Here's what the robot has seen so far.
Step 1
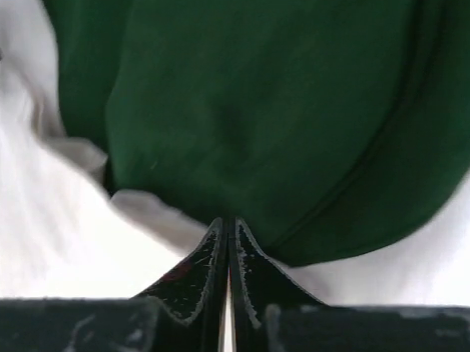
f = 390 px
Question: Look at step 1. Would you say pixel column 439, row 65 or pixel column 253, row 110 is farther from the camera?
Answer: pixel column 253, row 110

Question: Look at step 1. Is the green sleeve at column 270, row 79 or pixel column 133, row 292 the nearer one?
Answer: green sleeve at column 270, row 79

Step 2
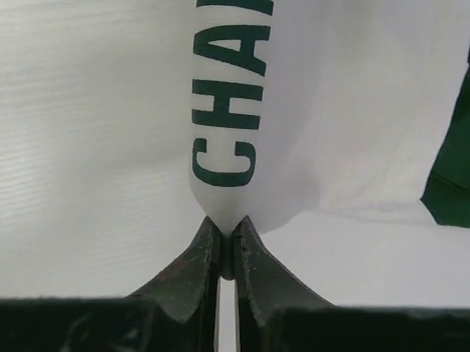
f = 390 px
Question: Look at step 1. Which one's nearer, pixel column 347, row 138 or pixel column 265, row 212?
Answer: pixel column 347, row 138

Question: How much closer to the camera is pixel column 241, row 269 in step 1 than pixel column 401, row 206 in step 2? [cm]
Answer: 19.0

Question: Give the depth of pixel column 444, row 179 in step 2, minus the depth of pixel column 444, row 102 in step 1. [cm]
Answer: 13.8

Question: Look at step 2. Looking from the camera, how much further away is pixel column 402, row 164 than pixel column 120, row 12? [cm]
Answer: 6.3

